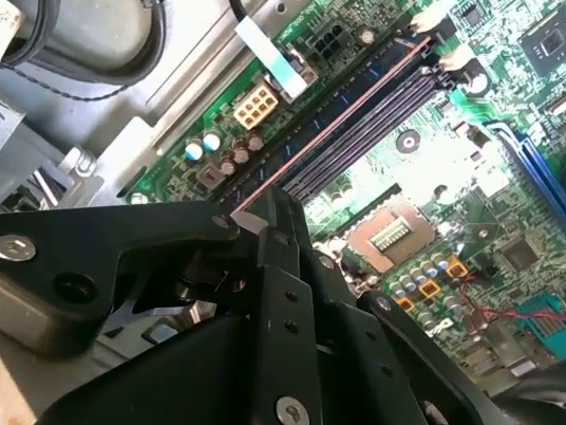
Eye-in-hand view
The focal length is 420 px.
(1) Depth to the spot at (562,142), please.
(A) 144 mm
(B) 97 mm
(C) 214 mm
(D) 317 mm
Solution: (C)
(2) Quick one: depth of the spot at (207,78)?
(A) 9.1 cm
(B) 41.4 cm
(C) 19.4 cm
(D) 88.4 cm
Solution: (C)
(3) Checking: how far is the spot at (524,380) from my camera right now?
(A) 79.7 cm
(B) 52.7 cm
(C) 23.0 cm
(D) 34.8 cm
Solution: (C)
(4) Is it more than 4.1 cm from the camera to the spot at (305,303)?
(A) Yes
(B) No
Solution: (A)
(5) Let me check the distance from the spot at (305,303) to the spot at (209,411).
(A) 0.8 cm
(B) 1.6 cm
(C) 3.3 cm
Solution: (C)
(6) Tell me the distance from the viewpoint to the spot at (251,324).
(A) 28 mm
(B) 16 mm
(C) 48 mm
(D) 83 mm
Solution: (D)
